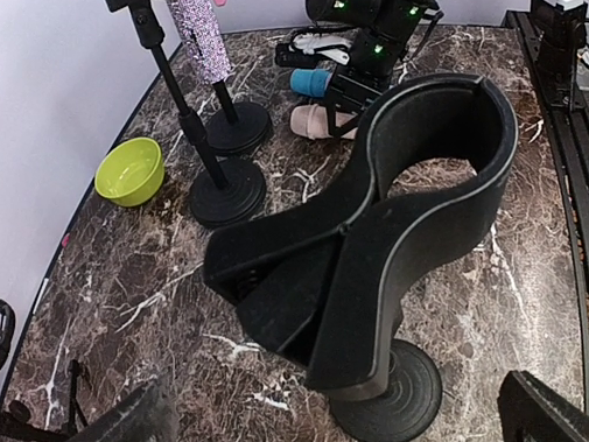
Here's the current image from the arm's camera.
What is the distance that the fingertips are from the clip stand near x=226, y=193?
~44.4 centimetres
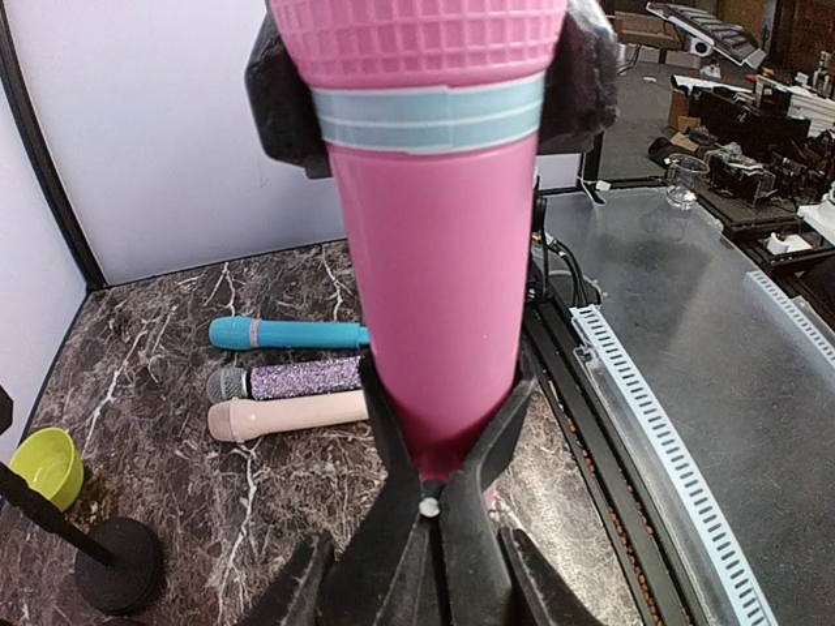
What is the distance that the fingertips are from the beige microphone?
~39.1 centimetres
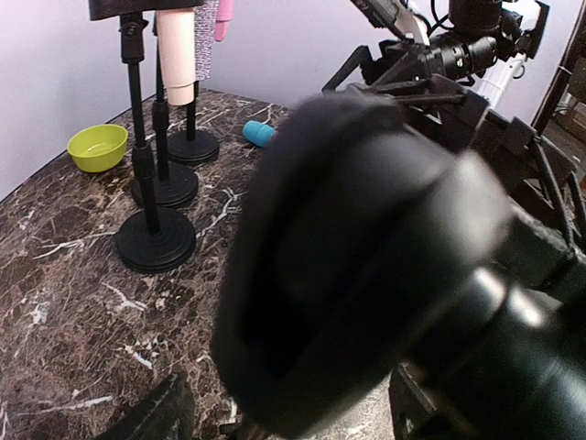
What is the distance that the fingertips are from the stand near x=156, y=240?
~33.2 centimetres
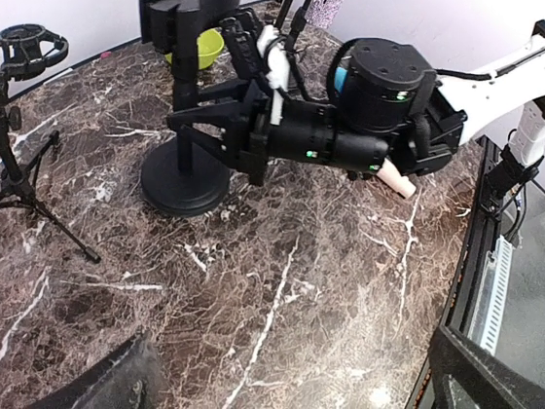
What is the distance that the fingertips are from the clip stand near x=184, y=182?
~30.9 centimetres
